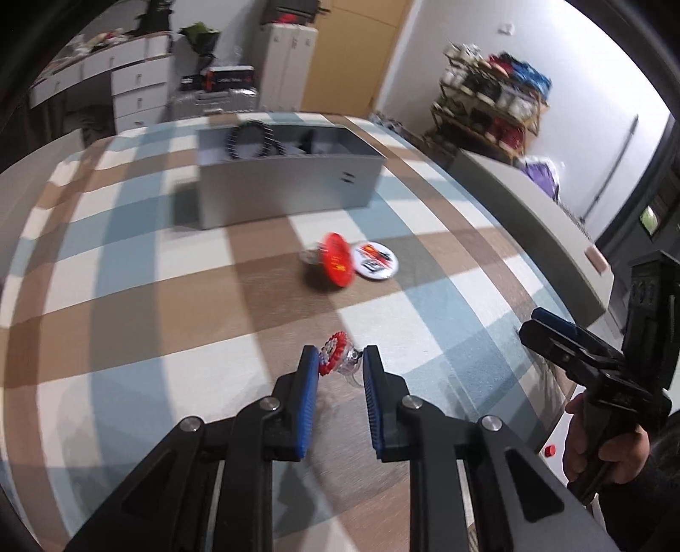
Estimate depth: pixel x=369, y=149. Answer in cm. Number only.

25.5

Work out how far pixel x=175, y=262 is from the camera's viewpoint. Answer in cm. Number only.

17.8

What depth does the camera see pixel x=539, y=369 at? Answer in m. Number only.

0.204

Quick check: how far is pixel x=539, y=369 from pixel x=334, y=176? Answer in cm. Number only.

28.4

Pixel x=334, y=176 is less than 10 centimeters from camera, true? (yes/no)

no

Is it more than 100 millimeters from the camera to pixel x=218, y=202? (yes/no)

yes

